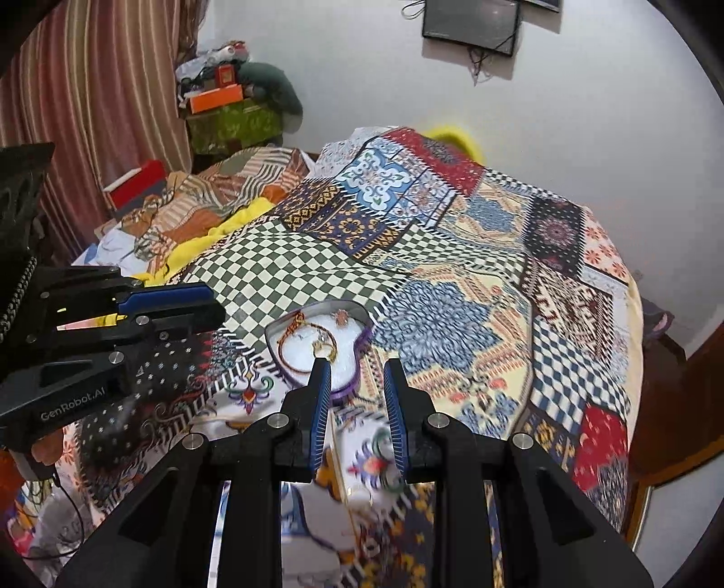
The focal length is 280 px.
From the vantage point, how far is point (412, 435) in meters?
0.07

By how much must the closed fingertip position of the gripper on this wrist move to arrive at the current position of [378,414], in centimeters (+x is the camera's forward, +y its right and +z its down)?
(7.8, 1.9, 5.5)

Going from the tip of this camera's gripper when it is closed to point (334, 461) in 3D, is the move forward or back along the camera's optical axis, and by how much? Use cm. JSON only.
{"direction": "forward", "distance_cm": 4.5}

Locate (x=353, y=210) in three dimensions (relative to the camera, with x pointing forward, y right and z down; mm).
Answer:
(472, 1, -155)

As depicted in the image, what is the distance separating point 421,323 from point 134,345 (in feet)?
0.83

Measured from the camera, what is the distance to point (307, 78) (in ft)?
3.94

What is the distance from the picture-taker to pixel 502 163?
3.486 ft

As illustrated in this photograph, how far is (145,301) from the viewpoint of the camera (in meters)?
0.12

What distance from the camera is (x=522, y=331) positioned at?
0.859 feet

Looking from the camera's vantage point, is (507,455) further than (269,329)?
No

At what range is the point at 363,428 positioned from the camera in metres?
0.19

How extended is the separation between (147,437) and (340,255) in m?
0.33

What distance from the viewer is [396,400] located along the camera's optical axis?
0.301 feet

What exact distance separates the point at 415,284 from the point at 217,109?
144.7cm

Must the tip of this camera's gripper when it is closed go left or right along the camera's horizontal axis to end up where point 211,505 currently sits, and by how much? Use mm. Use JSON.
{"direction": "left", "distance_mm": 39}

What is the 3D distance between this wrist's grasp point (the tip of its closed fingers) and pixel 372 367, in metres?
0.14

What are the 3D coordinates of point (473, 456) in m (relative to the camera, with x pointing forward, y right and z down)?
(0.061, 0.033, 0.042)

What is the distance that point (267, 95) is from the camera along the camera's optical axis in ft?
3.93

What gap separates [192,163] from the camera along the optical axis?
4.724ft

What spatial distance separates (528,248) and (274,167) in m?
0.85

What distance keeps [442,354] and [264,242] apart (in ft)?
0.89

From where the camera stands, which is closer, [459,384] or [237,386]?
[459,384]

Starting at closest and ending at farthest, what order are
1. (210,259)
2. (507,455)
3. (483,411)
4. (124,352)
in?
(507,455) → (124,352) → (483,411) → (210,259)

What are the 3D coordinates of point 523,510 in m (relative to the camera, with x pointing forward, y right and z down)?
(0.042, 0.041, 0.050)

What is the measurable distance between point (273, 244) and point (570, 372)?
408mm

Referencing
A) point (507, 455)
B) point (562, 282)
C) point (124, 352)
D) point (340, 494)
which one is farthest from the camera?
point (562, 282)

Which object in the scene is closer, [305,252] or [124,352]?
[124,352]
